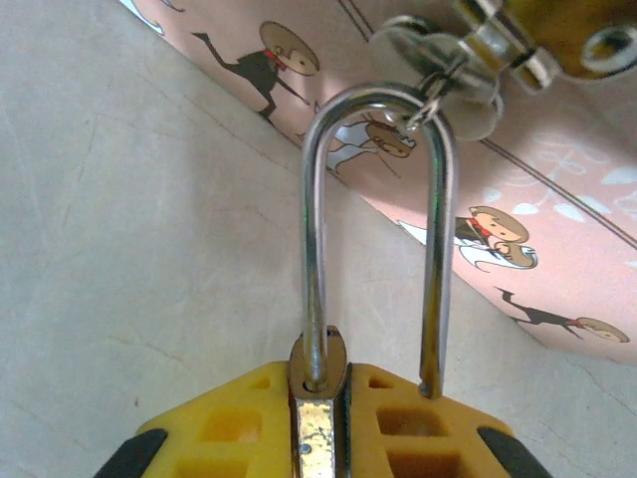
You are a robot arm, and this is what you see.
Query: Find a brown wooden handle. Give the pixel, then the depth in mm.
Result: Not in view.
Query: Distance of the spot at x=497, y=409 from the lens (mm)?
Result: 130 millimetres.
Query: At what distance from the camera does the silvery shackle appear (mm)?
Result: 68 millimetres.
Query: What's the z-distance of the spot at x=98, y=268 from the camera (mm)?
Result: 88 millimetres.
